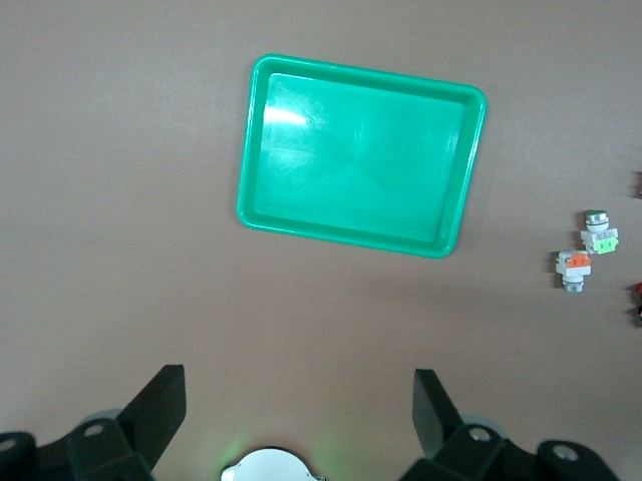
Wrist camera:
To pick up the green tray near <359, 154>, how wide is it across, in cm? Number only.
33.5
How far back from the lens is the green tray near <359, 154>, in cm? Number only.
59.0
